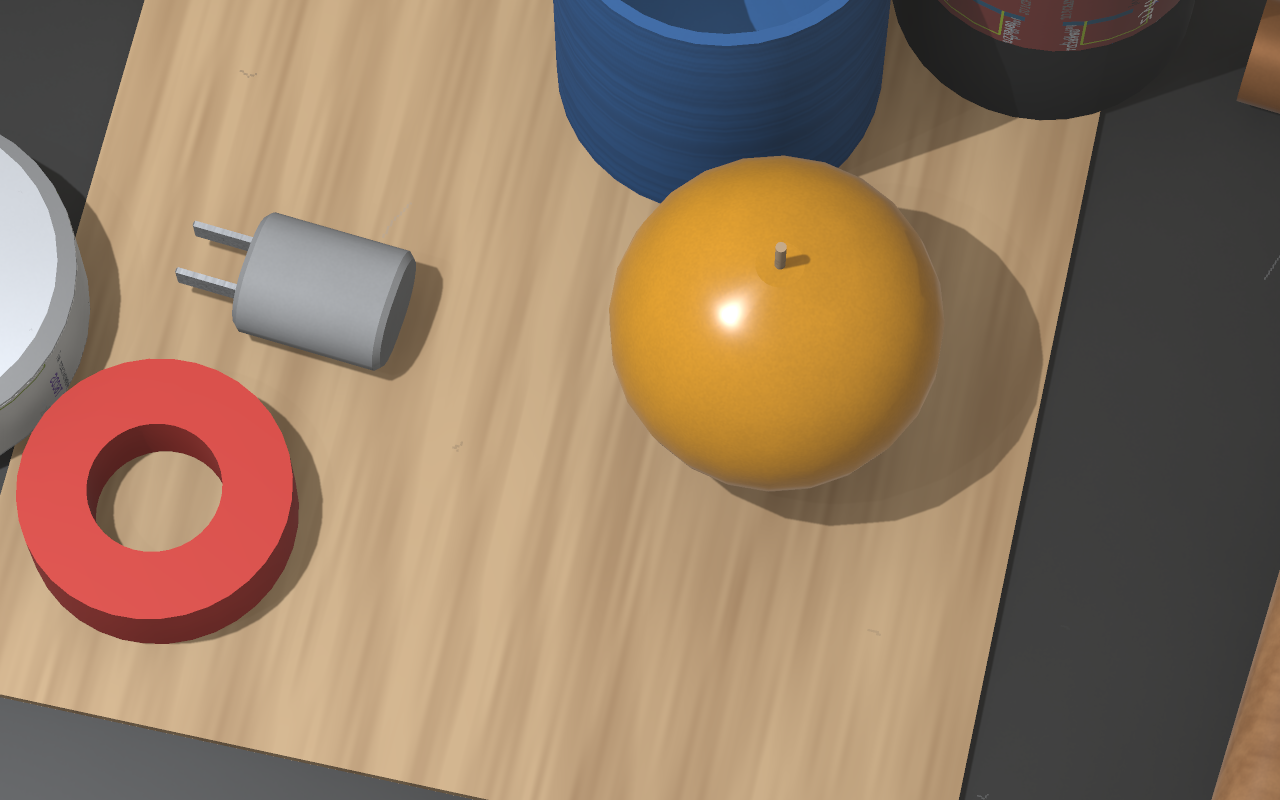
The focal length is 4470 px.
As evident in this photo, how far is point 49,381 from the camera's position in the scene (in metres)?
1.06

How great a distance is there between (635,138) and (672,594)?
109 millimetres

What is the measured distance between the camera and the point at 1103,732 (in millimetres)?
1050

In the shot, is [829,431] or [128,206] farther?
[128,206]

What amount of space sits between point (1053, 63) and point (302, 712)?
0.777 ft

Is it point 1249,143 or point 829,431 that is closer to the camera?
point 829,431

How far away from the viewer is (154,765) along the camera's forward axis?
41.28 inches

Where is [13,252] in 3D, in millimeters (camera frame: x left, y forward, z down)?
(148, 1054, -35)

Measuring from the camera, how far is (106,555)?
3.425 feet

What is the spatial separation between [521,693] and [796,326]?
115 millimetres

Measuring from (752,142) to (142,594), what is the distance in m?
0.18

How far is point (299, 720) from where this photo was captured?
1.05 metres

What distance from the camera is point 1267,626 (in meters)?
1.04

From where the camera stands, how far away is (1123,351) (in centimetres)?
108.4

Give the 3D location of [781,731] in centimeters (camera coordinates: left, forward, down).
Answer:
(-3.3, 104.8, 7.8)

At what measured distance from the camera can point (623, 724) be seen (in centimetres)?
104.9
